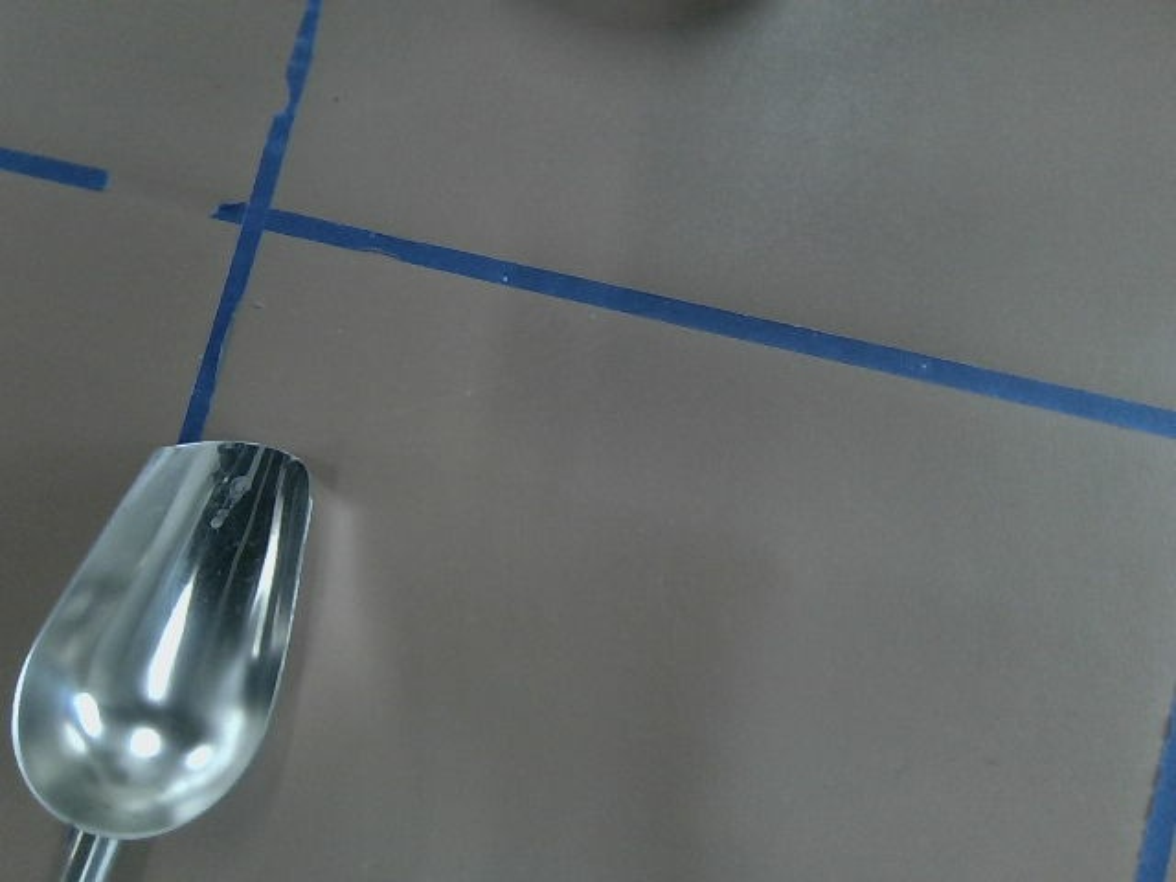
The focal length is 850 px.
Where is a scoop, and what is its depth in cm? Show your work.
Position in the image: (157, 656)
Edge pixels: (40, 631), (275, 690)
Apparent size = √((275 − 40)² + (690 − 631)²) = 242 px
Real size ≈ 9.1 cm
Depth = focal length × real size ÷ apparent size = 850 × 9.1 ÷ 242 = 32.0 cm
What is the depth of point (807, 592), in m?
0.33
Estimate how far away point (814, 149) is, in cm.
34.2
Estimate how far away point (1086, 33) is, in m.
0.33
